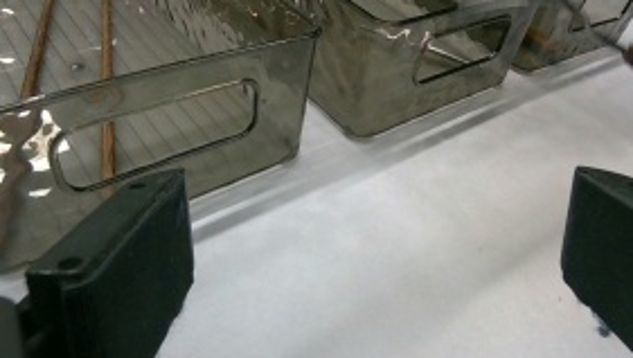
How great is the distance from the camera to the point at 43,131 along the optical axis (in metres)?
0.17

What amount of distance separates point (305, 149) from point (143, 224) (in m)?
0.20

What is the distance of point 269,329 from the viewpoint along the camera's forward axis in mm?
193

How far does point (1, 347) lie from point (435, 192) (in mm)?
230

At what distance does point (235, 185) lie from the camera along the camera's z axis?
0.809ft

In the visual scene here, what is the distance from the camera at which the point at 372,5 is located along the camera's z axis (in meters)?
0.42

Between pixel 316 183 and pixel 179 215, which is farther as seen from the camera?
pixel 316 183

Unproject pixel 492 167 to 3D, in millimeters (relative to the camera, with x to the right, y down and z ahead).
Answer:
(104, -7, 284)

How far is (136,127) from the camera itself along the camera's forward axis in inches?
10.45

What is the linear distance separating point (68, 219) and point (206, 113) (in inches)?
4.22

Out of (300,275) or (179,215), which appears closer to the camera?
(179,215)

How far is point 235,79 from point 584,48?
339mm

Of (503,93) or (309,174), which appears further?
(503,93)

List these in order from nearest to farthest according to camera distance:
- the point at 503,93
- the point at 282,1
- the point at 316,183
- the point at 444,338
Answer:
the point at 444,338
the point at 282,1
the point at 316,183
the point at 503,93

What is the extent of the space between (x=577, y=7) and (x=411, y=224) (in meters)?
0.23

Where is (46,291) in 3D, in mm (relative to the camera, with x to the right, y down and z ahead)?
(-34, 14, 63)

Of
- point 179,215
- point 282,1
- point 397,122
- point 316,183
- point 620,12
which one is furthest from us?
point 620,12

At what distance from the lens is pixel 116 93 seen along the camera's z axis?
0.17 m

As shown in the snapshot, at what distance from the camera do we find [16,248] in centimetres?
19.0

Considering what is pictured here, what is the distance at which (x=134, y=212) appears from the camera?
0.259ft

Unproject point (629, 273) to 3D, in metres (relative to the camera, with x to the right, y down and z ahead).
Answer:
(0.052, 0.016, 0.080)

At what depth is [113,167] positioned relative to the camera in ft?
0.77

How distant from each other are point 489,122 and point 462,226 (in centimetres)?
10.3
